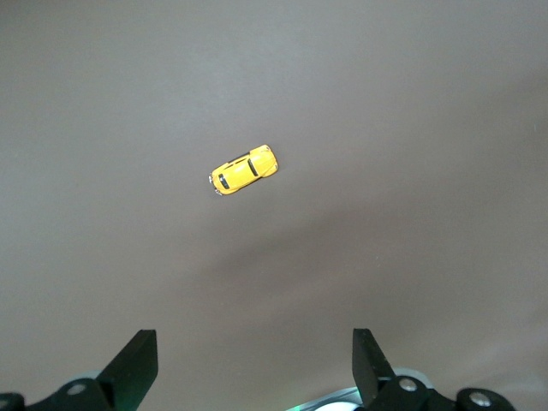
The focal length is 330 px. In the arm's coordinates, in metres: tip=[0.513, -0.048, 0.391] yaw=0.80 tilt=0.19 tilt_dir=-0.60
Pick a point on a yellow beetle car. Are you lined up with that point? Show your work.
Yellow beetle car: at (255, 164)
Going straight down, the gripper lands at: (262, 182)
Offset right in the picture ≈ -0.009 m
Offset up in the picture ≈ 0.033 m
Picture right, in the arm's axes = (cos(yaw), sin(yaw)) = (cos(0.80), sin(0.80)) = (0.697, 0.717)
Picture up, in the arm's axes = (-sin(yaw), cos(yaw)) = (-0.717, 0.697)
Move = offset right × picture right + offset up × picture up = -0.009 × (0.697, 0.717) + 0.033 × (-0.717, 0.697) = (-0.030, 0.017) m
New position = tip + move = (0.513, -0.048) + (-0.030, 0.017) = (0.483, -0.031) m
Length of the move = √((-0.030)² + 0.017²) = 0.034 m
Lined up (within 0.02 m)? 0.034 ≥ 0.02, so no
